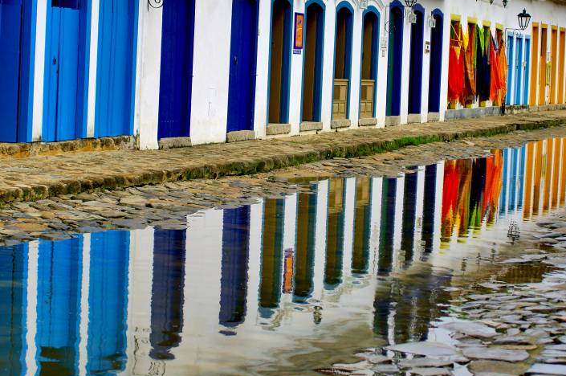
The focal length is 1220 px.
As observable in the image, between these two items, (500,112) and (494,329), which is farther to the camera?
(500,112)

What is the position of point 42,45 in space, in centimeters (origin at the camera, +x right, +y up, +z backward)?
(-286, 170, -1452)

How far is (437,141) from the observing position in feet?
77.9

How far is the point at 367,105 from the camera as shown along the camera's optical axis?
85.4 feet

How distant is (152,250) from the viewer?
889 cm

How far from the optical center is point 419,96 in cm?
2934

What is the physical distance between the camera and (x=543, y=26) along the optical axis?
41968mm

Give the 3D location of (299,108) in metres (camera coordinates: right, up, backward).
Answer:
(0.29, 1.45, -22.12)

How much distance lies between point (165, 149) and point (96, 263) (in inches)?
352

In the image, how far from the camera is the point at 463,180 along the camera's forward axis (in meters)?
15.7

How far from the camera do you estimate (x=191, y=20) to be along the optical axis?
17.9 m

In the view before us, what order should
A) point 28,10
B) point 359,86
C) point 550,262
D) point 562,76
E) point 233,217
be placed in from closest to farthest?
point 550,262 < point 233,217 < point 28,10 < point 359,86 < point 562,76

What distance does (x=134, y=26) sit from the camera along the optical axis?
53.9ft

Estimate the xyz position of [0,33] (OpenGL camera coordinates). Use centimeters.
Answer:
(-327, 179, -1409)

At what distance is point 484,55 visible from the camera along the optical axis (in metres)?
34.5

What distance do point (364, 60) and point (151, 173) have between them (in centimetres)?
1374

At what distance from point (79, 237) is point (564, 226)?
4.52m

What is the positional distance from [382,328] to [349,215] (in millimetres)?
4995

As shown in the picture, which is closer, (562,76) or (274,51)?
(274,51)

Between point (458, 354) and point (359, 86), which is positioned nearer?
point (458, 354)

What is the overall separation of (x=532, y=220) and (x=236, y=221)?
9.71 ft

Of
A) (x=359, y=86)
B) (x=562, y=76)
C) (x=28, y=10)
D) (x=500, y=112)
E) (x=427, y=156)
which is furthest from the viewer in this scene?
(x=562, y=76)

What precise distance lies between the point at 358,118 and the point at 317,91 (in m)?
2.48
